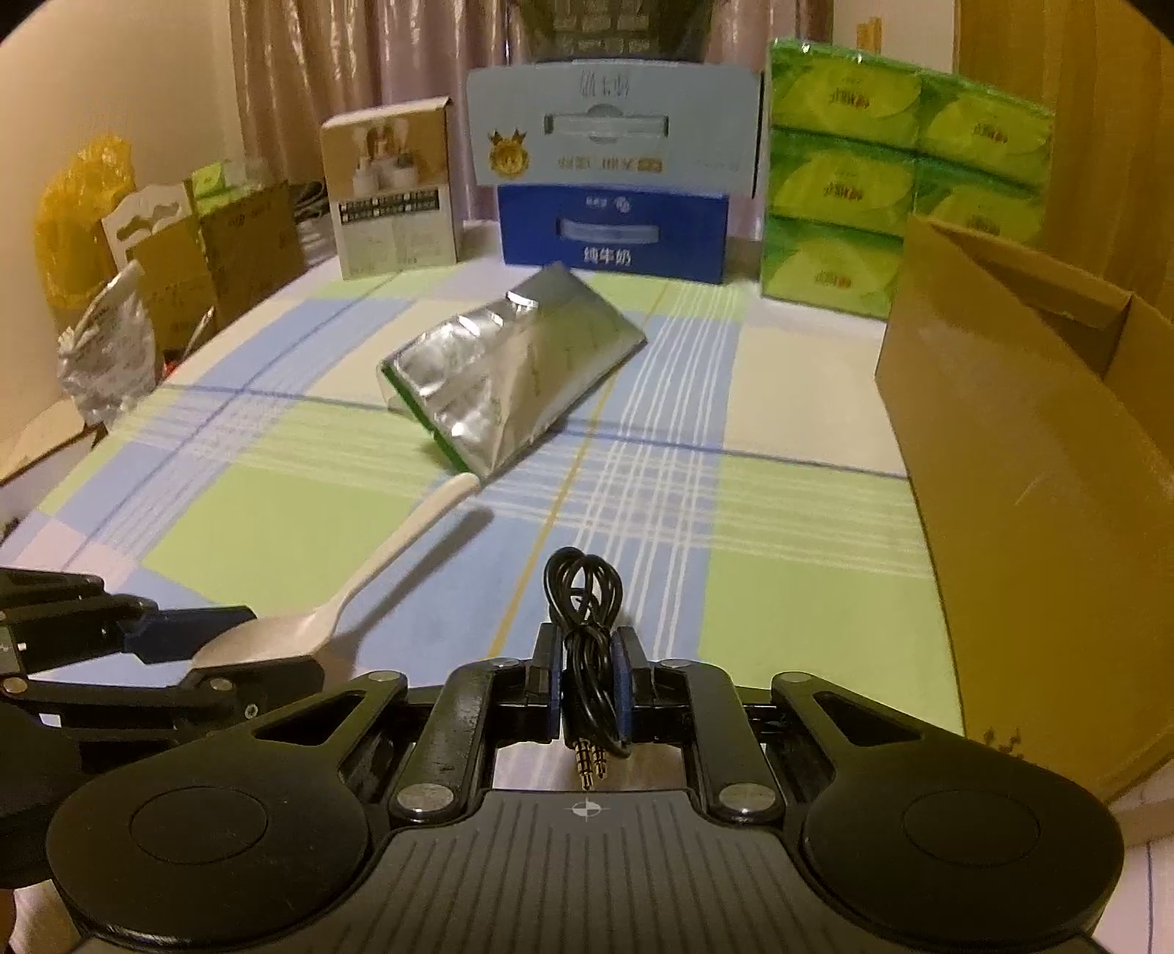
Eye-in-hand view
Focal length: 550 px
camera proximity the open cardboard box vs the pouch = open cardboard box
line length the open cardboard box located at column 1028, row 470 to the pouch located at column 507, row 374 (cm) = 25
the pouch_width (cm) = 8
